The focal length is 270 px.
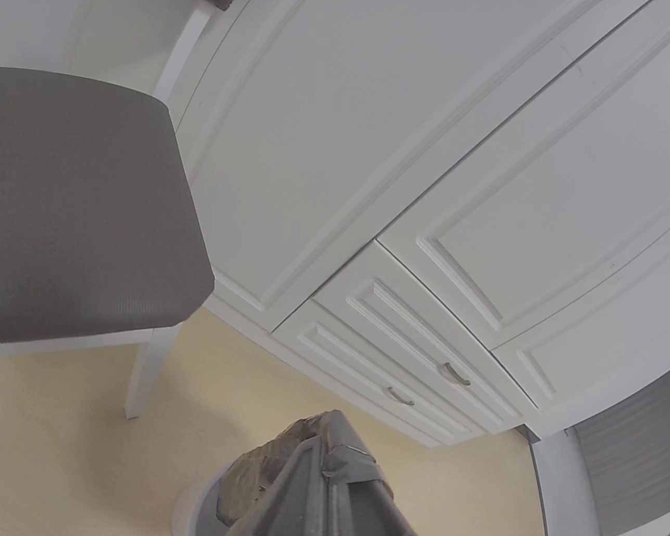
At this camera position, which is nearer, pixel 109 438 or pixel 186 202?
pixel 186 202

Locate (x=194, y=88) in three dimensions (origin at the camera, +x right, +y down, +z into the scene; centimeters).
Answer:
(-22.9, -30.8, 38.4)

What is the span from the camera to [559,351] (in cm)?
54.1

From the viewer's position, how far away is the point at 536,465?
5.162ft

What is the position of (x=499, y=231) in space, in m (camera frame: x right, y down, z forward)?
(0.287, -0.070, 0.435)

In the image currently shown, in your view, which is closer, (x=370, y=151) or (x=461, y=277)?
(x=370, y=151)

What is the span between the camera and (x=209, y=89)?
0.383 metres

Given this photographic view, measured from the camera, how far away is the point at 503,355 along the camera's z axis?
57.3cm

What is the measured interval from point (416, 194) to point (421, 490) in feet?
3.080

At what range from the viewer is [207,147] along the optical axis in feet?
1.437

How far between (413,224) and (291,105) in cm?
27.5

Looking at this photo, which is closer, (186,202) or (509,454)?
(186,202)

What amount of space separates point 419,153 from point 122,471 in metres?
0.735

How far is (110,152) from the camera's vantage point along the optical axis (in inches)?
8.04

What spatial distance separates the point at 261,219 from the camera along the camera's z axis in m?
0.498

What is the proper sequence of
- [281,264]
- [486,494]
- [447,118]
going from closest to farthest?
[447,118] → [281,264] → [486,494]

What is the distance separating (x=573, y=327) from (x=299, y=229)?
2.153ft

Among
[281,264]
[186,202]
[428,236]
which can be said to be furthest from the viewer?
[281,264]

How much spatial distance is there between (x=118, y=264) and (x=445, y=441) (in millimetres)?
1084

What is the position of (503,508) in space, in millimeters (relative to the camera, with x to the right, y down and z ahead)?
(920, 1225, 937)

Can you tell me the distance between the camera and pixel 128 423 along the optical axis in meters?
0.373

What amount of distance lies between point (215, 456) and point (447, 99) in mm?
756

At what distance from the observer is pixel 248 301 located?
0.615m
